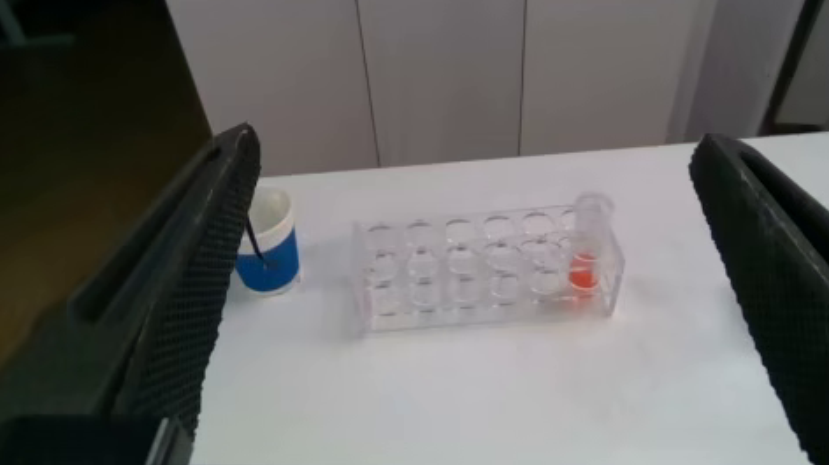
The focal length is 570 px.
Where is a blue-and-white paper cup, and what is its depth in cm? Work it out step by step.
Position in the image: (269, 274)
Edges: (266, 188), (266, 293)
Span in pixels = 293 - 188 = 105 px
Real span ≈ 10.4 cm
Distance from the camera = focal length × real span / span in pixels = 570 × 10.4 / 105 = 56.5 cm
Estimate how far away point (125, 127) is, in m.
2.25
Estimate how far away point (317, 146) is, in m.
1.50
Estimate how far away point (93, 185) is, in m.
1.97
